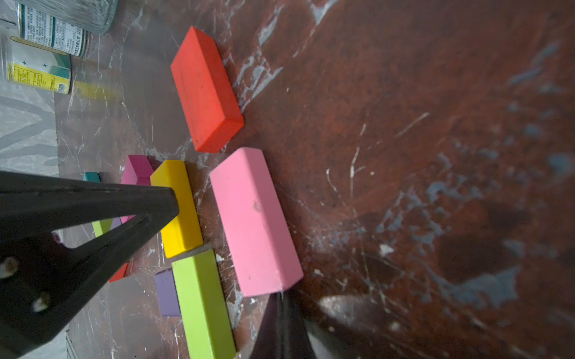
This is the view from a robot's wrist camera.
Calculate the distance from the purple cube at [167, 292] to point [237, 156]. around 11.4 cm
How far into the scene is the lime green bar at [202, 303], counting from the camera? around 11.6 cm
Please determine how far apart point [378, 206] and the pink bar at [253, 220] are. around 5.1 cm
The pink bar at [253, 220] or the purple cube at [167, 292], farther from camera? the purple cube
